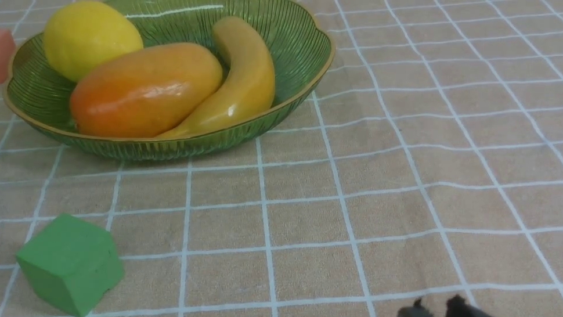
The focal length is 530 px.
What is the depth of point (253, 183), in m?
0.339
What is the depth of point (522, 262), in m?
0.273
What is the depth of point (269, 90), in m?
0.371
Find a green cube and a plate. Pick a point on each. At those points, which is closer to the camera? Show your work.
Green cube: at (68, 264), depth: about 25.5 cm
Plate: at (306, 40), depth: about 42.3 cm
Comparison: 25.5 < 42.3
Answer: green cube
